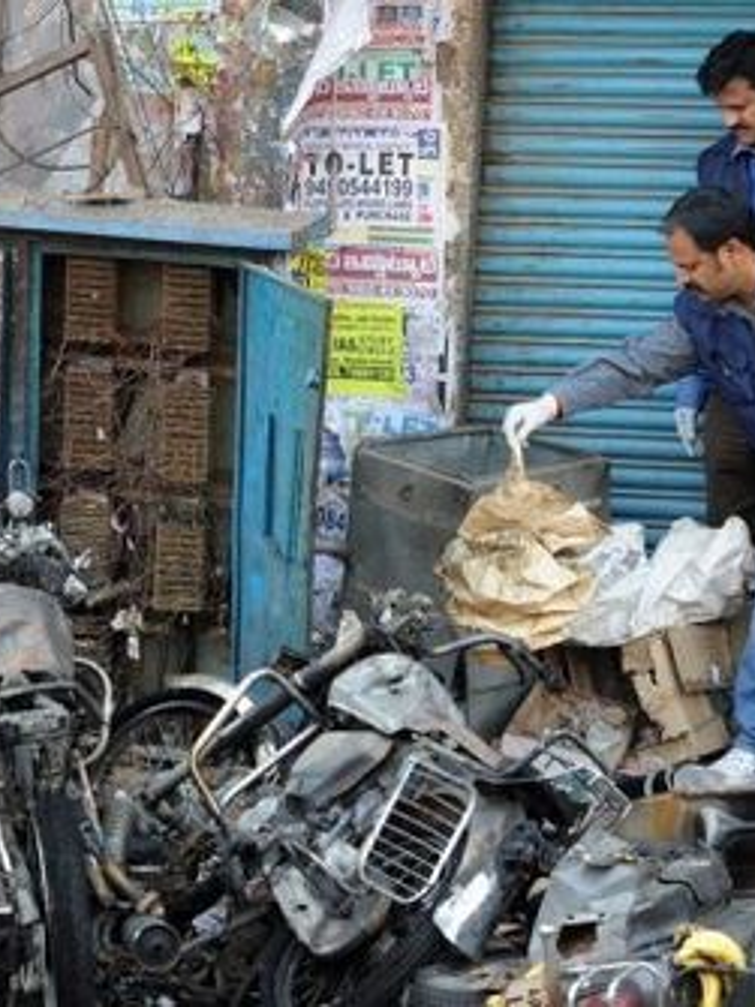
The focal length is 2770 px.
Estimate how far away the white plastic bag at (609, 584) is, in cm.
856.2
